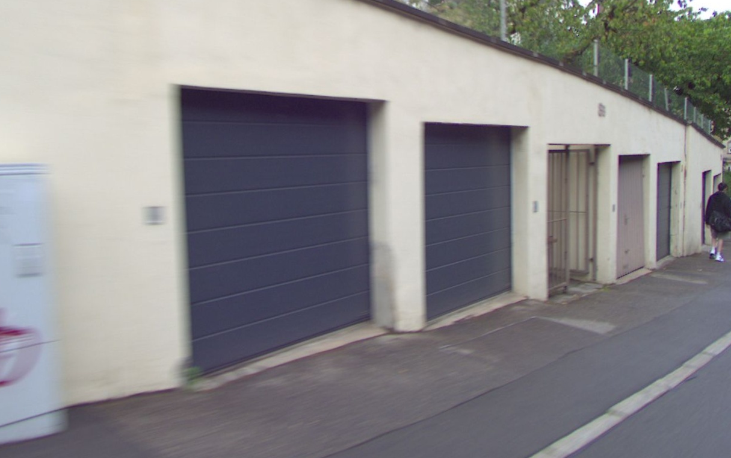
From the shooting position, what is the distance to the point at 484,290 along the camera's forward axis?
26.8 ft

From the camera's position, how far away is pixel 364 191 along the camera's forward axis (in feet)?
20.7

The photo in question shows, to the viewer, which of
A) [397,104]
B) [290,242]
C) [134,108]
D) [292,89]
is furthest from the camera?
[397,104]

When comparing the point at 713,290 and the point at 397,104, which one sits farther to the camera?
the point at 713,290

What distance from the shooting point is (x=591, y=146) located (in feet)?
35.4

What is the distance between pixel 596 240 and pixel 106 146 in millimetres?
9219

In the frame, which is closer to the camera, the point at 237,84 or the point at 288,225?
the point at 237,84

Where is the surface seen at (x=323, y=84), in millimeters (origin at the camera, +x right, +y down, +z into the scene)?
(-386, -1267, 5399)

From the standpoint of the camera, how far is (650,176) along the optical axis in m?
13.0

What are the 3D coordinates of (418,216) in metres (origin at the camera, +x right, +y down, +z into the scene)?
(0.56, -0.14, 6.61)

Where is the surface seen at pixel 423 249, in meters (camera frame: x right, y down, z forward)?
(0.63, 0.22, 6.71)

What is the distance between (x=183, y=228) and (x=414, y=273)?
9.51 ft

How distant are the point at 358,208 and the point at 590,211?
6148 mm

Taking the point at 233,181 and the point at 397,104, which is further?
the point at 397,104

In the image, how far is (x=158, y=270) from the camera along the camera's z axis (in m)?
4.24

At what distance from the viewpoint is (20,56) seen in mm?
3443

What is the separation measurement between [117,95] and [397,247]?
334cm

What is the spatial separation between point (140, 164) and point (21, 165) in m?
0.99

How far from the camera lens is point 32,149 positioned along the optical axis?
3.52 m

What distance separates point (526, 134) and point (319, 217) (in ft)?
13.1

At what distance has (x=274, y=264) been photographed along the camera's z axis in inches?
209

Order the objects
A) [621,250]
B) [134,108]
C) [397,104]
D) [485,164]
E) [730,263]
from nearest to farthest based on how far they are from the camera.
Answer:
1. [134,108]
2. [397,104]
3. [485,164]
4. [621,250]
5. [730,263]

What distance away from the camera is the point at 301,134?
5480 mm
